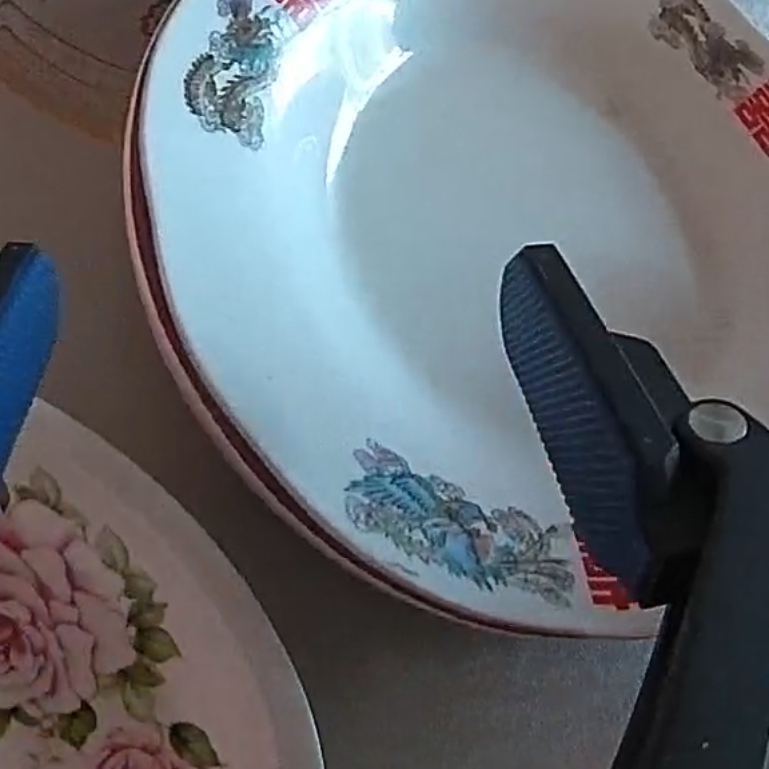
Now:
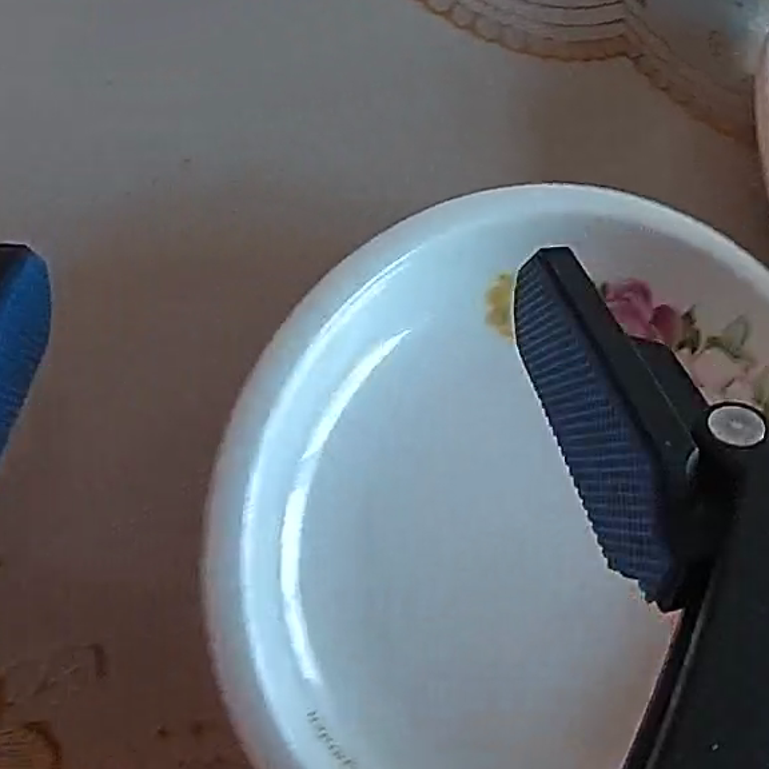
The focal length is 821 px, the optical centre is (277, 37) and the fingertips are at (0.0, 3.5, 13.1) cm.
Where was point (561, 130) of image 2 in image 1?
out of view
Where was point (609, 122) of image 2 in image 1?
out of view
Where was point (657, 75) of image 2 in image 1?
[42, 90]
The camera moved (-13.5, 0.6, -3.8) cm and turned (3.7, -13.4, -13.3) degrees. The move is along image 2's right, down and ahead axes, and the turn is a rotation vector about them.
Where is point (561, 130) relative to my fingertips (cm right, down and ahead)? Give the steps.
In image 1: out of view, so can't triangulate
Depth by eye ≈ 21.6 cm
Right of the camera ≈ 7.8 cm
Down from the camera ≈ 2.6 cm
Offset = (right, down, depth) − fingertips = (7.8, 2.6, 21.6) − (0.0, 3.5, 13.1) = (7.8, -0.9, 8.5) cm
Between the fingers? no
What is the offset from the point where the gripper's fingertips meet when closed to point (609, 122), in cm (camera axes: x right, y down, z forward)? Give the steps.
In image 1: out of view, so can't triangulate
Depth by eye ≈ 22.2 cm
Right of the camera ≈ 9.6 cm
Down from the camera ≈ 2.4 cm
Offset = (right, down, depth) − fingertips = (9.6, 2.4, 22.2) − (0.0, 3.5, 13.1) = (9.6, -1.1, 9.1) cm
Between the fingers? no
